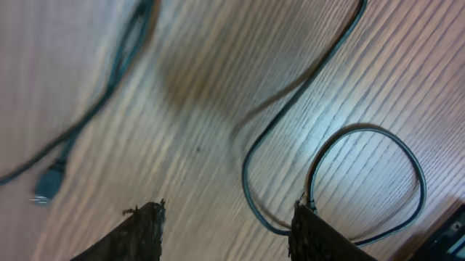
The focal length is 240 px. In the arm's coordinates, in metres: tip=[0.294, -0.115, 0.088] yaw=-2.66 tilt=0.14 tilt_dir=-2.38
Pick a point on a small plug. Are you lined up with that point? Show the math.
Small plug: at (47, 185)
Going straight down, the gripper lands at: (214, 126)
Offset right in the image: about -0.137 m
Offset up in the image: about -0.047 m
Image right, in the arm's axes = (cos(yaw), sin(yaw)) = (cos(-2.66), sin(-2.66)) = (-0.886, -0.463)
Image up, in the arm's axes = (-sin(yaw), cos(yaw)) = (0.463, -0.886)
Move = offset right * image right + offset up * image up = -0.137 * (-0.886, -0.463) + (-0.047) * (0.463, -0.886) = (0.100, 0.105) m
Target = tip + move = (0.294, -0.115) + (0.100, 0.105) = (0.394, -0.010) m
Length of the move = sqrt(0.100^2 + 0.105^2) = 0.145 m
Lined up (within 0.02 m)? 0.145 >= 0.02, so no
